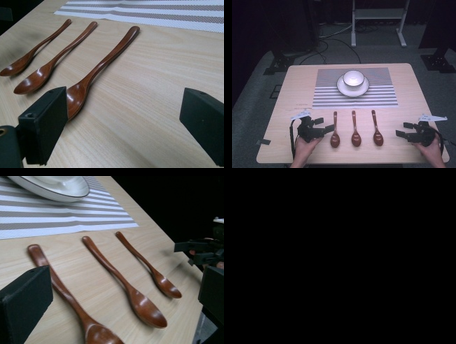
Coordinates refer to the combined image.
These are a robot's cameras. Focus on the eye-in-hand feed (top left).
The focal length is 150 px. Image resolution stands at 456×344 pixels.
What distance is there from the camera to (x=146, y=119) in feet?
0.461

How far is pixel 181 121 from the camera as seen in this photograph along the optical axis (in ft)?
0.315

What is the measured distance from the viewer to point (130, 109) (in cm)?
15.3

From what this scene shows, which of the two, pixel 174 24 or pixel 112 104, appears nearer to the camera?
pixel 112 104

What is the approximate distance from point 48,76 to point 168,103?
18.0 cm

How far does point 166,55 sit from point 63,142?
150mm

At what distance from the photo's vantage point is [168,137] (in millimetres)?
124

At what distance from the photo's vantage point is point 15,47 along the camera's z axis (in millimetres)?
393

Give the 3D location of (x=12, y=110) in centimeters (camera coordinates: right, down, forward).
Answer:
(-15.4, 4.1, 23.1)

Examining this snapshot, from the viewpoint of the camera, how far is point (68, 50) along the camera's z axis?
0.850 feet

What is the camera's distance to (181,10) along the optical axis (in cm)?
21.5

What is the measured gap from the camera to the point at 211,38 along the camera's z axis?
16.6 cm

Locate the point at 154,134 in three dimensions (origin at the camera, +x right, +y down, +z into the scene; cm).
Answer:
(3.6, 4.3, 13.0)

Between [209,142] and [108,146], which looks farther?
[108,146]

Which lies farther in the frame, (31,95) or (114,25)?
(114,25)

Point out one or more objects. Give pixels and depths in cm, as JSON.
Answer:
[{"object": "grey striped placemat", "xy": [171, 14], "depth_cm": 21.8}]

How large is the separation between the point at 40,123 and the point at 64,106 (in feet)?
0.094
